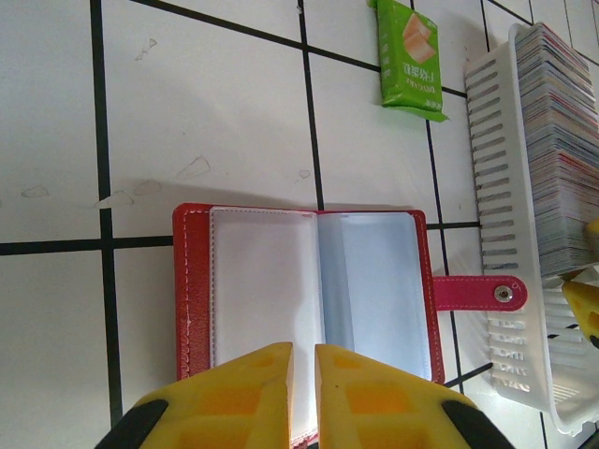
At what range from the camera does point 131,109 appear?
143mm

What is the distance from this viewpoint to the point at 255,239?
14.6 cm

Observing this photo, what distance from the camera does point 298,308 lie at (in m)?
0.159

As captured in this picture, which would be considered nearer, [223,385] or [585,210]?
[223,385]

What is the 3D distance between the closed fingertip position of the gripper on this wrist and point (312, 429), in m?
0.081

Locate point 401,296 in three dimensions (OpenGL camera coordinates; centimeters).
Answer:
(5.6, -3.7, -20.0)

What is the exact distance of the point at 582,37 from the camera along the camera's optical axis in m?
0.454

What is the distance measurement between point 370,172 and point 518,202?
10.6 cm

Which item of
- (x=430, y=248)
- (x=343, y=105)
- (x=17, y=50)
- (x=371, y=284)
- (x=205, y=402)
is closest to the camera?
(x=205, y=402)

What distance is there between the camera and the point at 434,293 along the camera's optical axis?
22.7 cm

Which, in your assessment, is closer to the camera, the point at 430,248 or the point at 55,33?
the point at 55,33

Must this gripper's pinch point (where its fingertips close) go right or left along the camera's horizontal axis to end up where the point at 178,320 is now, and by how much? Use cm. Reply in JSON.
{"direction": "left", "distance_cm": 4.1}

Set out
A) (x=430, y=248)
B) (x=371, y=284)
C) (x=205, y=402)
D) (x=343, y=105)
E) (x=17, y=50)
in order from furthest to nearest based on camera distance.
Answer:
(x=430, y=248)
(x=343, y=105)
(x=371, y=284)
(x=17, y=50)
(x=205, y=402)

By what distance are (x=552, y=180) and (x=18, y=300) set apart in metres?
0.276

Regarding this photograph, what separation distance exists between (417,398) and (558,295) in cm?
32.5

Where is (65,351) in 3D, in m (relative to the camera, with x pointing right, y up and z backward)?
(-0.077, -0.041, -0.122)

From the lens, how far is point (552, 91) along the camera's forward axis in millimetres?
236

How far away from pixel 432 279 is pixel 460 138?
0.116 metres

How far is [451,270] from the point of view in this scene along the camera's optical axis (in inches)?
9.67

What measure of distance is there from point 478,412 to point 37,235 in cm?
13.4

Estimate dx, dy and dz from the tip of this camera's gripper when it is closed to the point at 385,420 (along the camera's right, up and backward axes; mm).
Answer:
(12, 3, 35)

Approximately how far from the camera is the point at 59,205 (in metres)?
0.126

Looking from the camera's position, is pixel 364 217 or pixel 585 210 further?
pixel 585 210

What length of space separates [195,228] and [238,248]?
0.020 metres

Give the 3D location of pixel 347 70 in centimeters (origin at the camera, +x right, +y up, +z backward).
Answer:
(2.9, 9.0, -21.3)

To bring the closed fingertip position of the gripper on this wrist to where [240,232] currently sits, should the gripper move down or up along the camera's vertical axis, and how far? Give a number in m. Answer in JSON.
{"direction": "up", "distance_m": 0.032}

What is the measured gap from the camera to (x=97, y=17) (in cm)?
14.0
